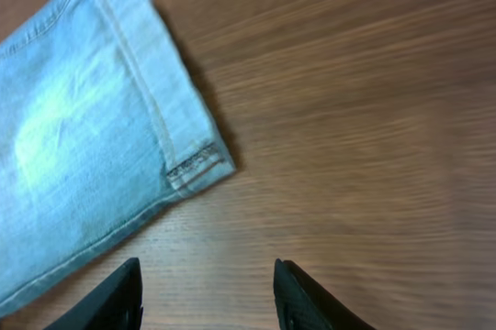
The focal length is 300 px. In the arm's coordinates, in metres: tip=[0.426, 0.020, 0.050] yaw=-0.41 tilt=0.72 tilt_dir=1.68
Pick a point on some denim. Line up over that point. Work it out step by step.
Denim: at (73, 142)
Where the gripper would land: (264, 253)
Offset right in the image ≈ -0.144 m
Offset up in the image ≈ 0.074 m
Image right, in the arm's axes = (cos(yaw), sin(yaw)) = (cos(-0.41), sin(-0.41)) = (0.917, -0.399)
Image up, in the arm's axes = (-sin(yaw), cos(yaw)) = (0.399, 0.917)
Move = offset right · image right + offset up · image up = -0.144 · (0.917, -0.399) + 0.074 · (0.399, 0.917) = (-0.103, 0.125) m
Goal = tip + move = (0.426, 0.020) + (-0.103, 0.125) = (0.323, 0.145) m
Distance to move = √((-0.103)² + 0.125²) = 0.162 m
Already lined up (within 0.02 m)? 0.162 ≥ 0.02, so no
